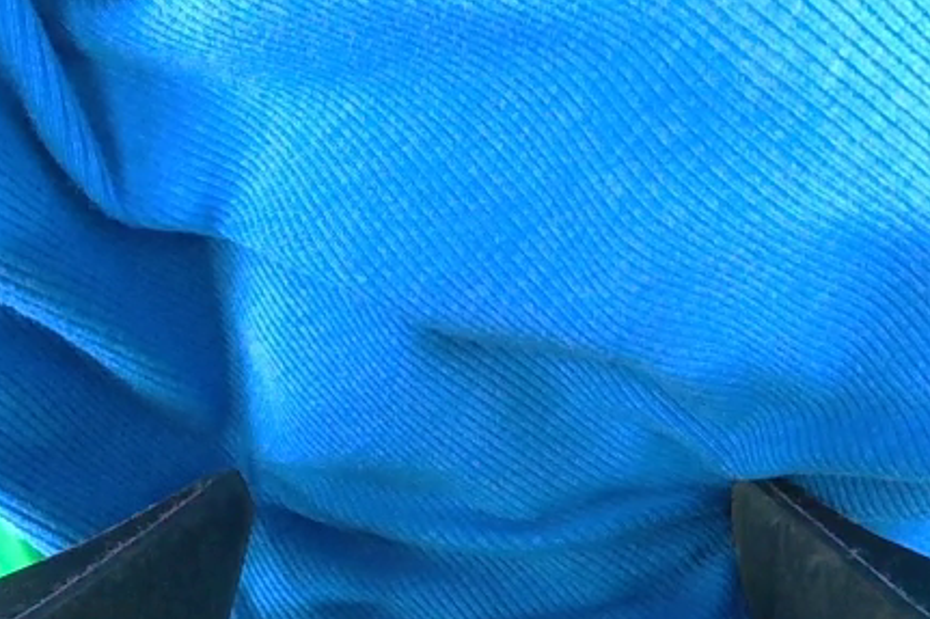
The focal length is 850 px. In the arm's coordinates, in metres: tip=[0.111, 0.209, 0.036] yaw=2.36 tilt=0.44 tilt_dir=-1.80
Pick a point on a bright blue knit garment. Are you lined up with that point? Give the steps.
Bright blue knit garment: pixel (581, 182)
Where the gripper would land: (487, 491)
Gap right in the image ≈ 0.019 m
Gap up in the image ≈ 0.063 m
Image right, in the arm's axes = (cos(yaw), sin(yaw)) = (cos(2.36), sin(2.36)) = (-0.710, 0.704)
Image up, in the arm's axes = (-sin(yaw), cos(yaw)) = (-0.704, -0.710)
Move = gap right · image right + gap up · image up = 0.019 · (-0.710, 0.704) + 0.063 · (-0.704, -0.710) = (-0.058, -0.031) m
Target = tip + move = (0.111, 0.209) + (-0.058, -0.031) = (0.053, 0.178) m
Distance to move = √((-0.058)² + (-0.031)²) = 0.066 m
Lined up (within 0.02 m)? 0.066 ≥ 0.02, so no
